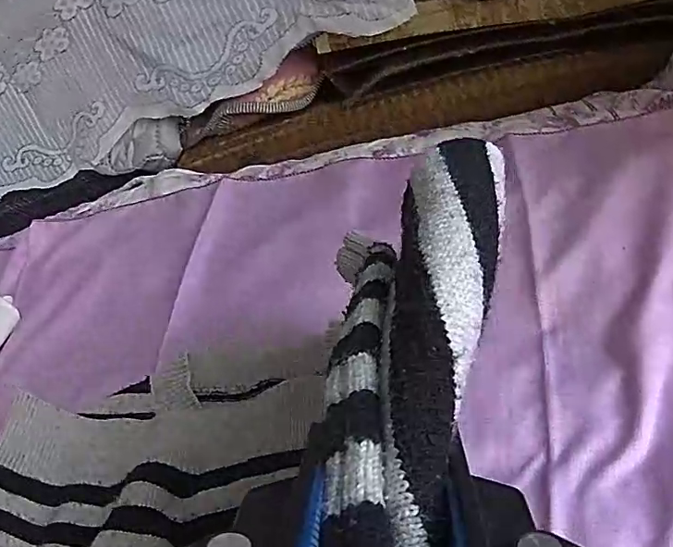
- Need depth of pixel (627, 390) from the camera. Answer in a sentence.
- Pixel (627, 390) sits 26.3 centimeters from the camera.
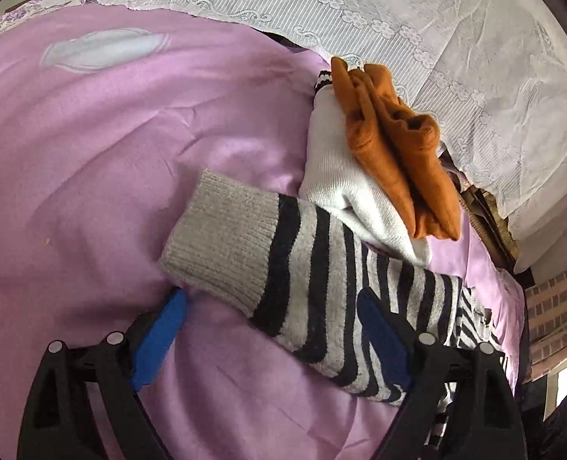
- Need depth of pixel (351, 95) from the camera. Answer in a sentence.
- Pixel (351, 95) sits 18.2 centimeters from the camera.
